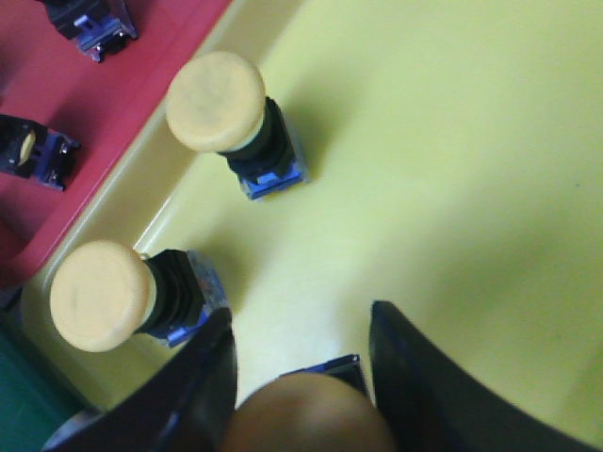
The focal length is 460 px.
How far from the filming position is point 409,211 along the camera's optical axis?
22.2cm

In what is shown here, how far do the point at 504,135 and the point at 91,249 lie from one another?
7.28 inches

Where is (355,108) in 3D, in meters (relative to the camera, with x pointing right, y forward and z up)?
(0.030, 0.240, 0.055)

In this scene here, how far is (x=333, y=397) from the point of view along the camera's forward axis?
9.7cm

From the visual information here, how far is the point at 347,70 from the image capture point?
0.806 feet

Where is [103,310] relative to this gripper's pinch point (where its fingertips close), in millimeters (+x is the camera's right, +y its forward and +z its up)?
(-73, 50, -2)

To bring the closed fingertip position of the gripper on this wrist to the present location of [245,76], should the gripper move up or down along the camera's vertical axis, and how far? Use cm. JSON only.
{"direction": "up", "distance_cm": 8.2}

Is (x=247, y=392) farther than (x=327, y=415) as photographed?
Yes

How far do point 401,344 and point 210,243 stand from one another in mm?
167

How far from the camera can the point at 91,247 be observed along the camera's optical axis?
17.3cm

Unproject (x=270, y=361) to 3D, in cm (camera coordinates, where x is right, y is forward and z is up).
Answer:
(-1.3, 22.3, -7.0)

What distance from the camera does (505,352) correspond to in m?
0.20

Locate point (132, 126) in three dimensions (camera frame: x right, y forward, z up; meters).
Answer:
(-0.083, 0.233, 0.044)

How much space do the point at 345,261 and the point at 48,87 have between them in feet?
0.71

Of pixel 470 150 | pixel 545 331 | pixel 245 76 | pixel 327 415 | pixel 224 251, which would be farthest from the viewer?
pixel 224 251

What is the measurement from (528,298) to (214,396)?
6.25 inches

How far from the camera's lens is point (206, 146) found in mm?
169

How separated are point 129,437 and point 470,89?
21.4 cm

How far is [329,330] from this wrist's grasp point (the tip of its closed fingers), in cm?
10.5

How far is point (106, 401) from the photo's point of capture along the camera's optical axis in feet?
0.65

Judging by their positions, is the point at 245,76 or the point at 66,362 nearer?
the point at 245,76

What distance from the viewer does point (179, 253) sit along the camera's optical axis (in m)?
0.21

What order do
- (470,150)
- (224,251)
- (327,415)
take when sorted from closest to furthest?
(327,415)
(470,150)
(224,251)

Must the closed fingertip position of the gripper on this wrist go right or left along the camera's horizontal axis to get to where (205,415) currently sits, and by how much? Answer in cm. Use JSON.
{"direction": "left", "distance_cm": 2.0}

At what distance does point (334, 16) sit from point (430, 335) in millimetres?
173

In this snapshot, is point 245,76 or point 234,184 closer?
point 245,76

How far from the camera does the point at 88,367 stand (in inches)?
8.30
